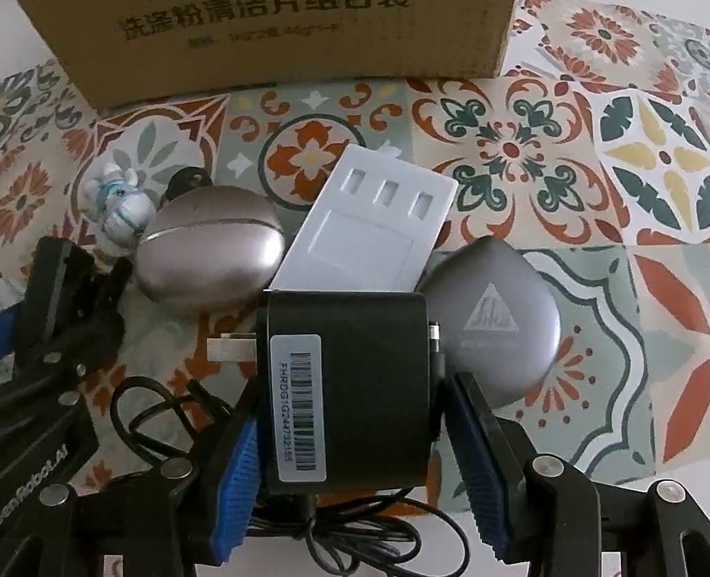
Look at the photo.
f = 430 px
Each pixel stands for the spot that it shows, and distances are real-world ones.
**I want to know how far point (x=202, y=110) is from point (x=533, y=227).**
17.6 cm

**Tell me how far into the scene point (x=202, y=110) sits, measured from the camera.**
20.8 cm from the camera.

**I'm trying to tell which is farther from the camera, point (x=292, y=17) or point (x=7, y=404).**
The farther one is point (x=292, y=17).

